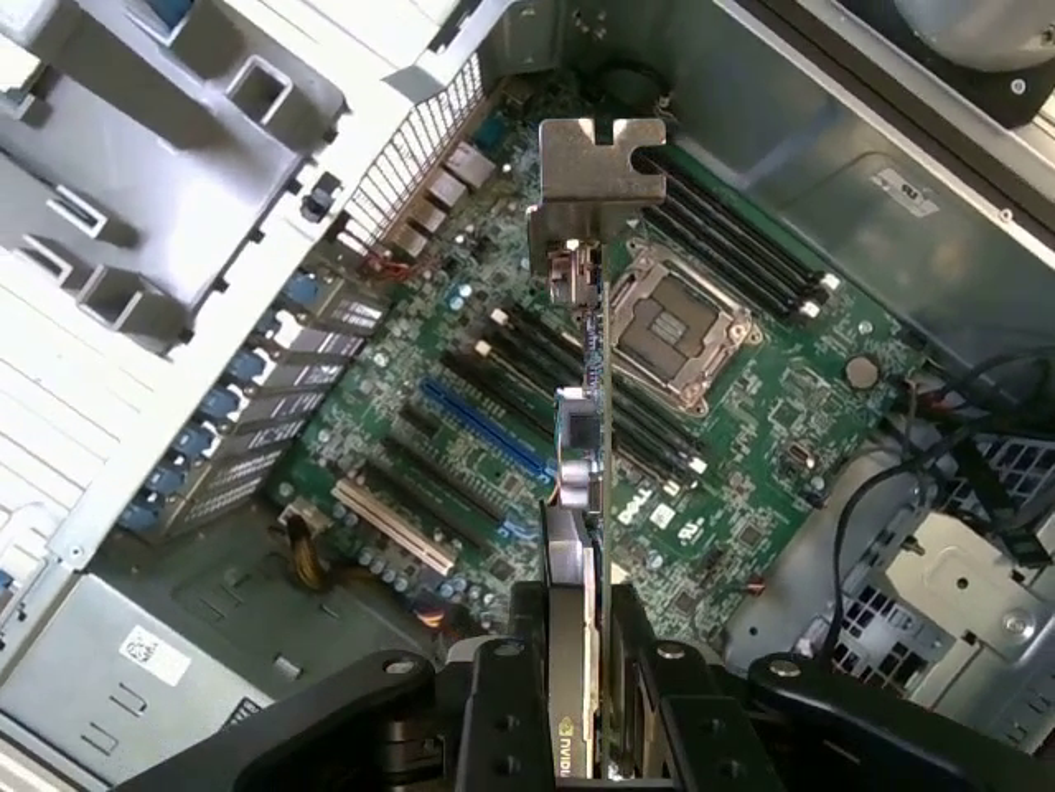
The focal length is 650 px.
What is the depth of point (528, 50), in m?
0.32
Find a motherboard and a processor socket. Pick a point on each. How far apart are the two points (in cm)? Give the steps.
Motherboard: pixel (760, 367), depth ≈ 40.0 cm
Processor socket: pixel (679, 329), depth ≈ 39.7 cm
Offset in the image plane ≈ 5.6 cm
Depth offset = 40.0 - 39.7 = 0.3 cm
Straight-line distance = √(offset in the image plane² + depth offset²) = √(5.6² + 0.3²) = 5.6 cm
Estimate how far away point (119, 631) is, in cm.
25.8
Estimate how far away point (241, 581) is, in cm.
32.0
